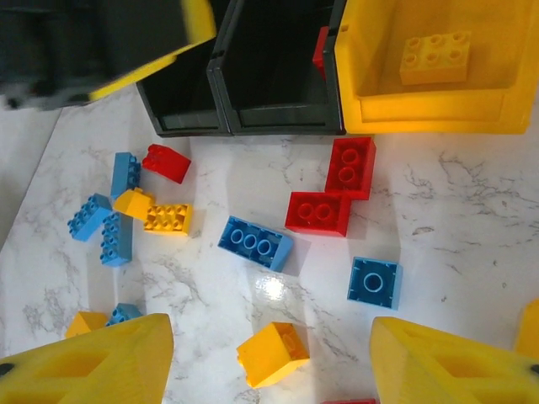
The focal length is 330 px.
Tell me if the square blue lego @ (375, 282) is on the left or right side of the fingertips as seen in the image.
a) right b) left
a)
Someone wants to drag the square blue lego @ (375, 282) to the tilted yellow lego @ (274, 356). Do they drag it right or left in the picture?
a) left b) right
a)
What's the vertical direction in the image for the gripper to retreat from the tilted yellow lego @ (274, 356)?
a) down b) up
b)
